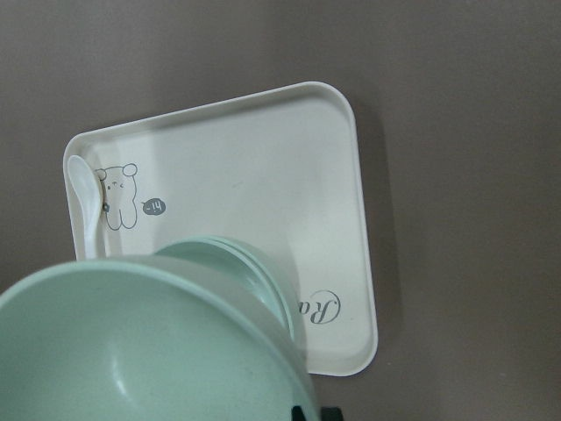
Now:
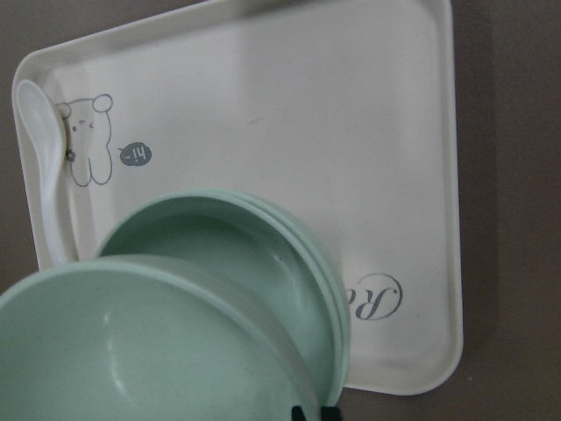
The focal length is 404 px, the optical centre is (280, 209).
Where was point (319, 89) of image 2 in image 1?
[279, 164]
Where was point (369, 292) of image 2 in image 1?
[318, 304]
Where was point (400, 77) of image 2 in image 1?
[329, 158]
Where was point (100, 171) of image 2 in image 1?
[128, 219]
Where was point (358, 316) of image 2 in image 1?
[312, 321]
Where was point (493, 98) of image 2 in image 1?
[387, 172]
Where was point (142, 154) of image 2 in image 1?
[159, 207]
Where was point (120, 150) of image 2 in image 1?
[143, 203]
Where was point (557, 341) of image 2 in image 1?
[439, 334]
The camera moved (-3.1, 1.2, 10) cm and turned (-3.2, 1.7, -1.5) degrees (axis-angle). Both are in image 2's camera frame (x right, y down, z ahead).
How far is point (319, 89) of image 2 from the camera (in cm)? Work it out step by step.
Same point in image 1: (279, 164)
Lens distortion: small
Corrected for the turn = (279, 164) rotated by (3.2, -1.7, 1.5) degrees = (268, 141)
Disparity in y = 141 − 89 = 52 px
Pixels from centre = 141 − 209 = -68 px
Depth = (focal length × move down − pixels from centre × move ahead) / disparity = (404 × 1.2 − (-68) × 10) / 52 = (484.8 − (-680)) / 52 = 1164.8 / 52 = 22.4 cm
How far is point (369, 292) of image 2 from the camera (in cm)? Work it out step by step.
Same point in image 1: (318, 304)
Lens distortion: small
Corrected for the turn = (318, 304) rotated by (3.2, -1.7, 1.5) degrees = (303, 281)
Disparity in x = 303 − 369 = -66 px
Pixels from centre = 303 − 280 = 23 px
Depth = (focal length × move right − pixels from centre × move ahead) / disparity = (404 × (-3.1) − 23 × 10) / (-66) = (-1252.4 − 230) / (-66) = -1482.4 / (-66) = 22.5 cm
